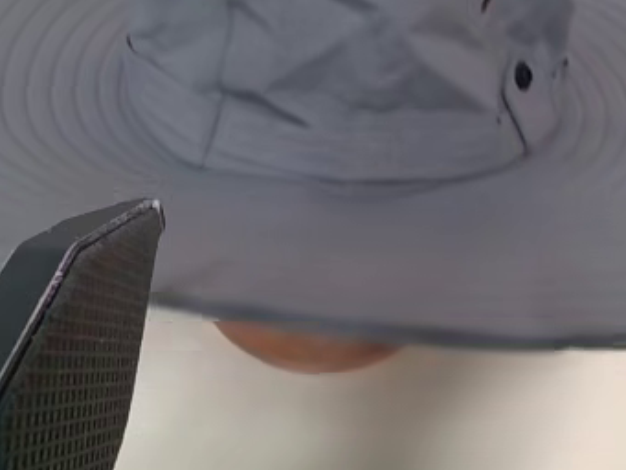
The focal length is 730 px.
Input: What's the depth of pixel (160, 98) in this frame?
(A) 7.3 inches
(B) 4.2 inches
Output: A
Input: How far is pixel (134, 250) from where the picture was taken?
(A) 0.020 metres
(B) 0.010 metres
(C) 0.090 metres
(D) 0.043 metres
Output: C
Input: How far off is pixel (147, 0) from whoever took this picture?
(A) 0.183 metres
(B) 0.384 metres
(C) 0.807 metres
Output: A
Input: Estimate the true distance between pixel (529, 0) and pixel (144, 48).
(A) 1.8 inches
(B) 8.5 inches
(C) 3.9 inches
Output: C
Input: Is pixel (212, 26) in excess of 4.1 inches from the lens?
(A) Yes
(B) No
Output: A
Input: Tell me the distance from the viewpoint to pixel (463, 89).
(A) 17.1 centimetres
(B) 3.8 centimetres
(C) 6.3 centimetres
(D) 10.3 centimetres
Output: A
